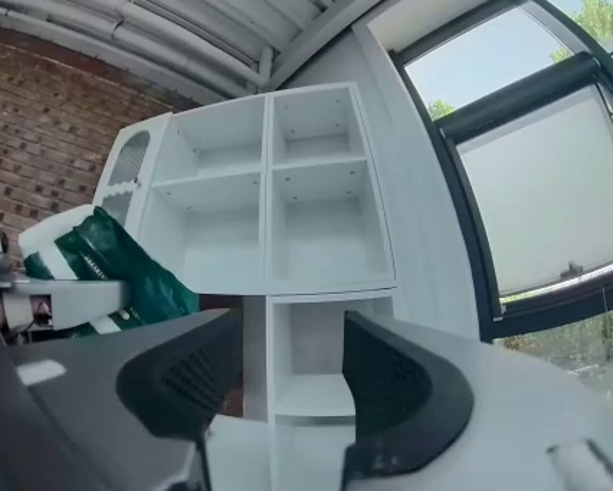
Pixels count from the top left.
From the lens, point (361,105) is about 56.6 cm away.
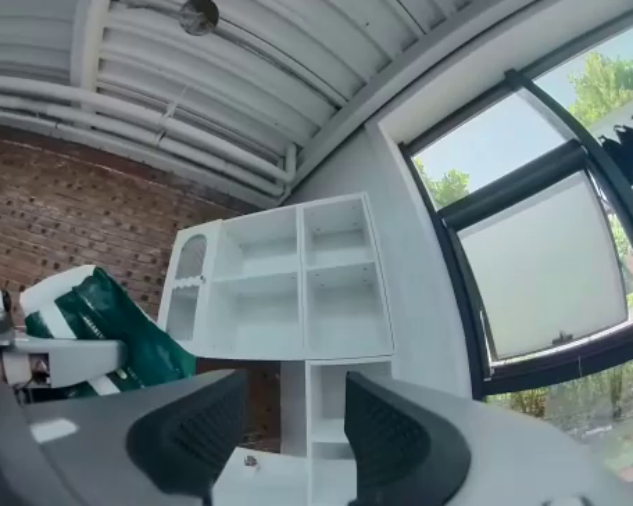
From the lens, point (272,417) is about 113.8 cm away.
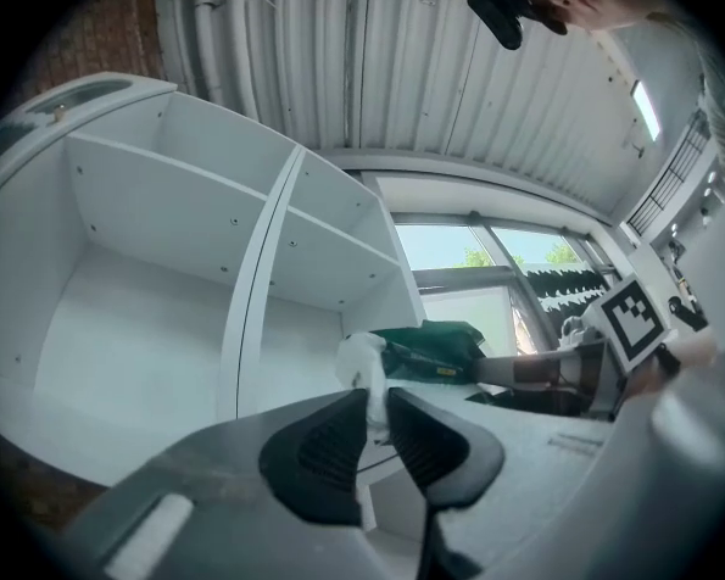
From the lens, point (474,174) is about 123.3 cm away.
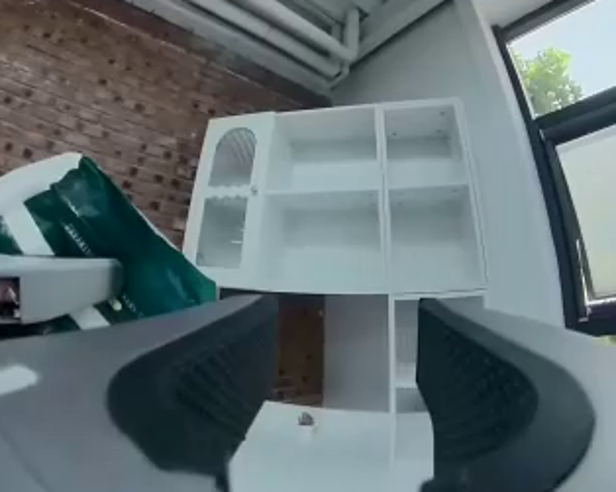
From the lens, point (516,263) is about 87.9 cm away.
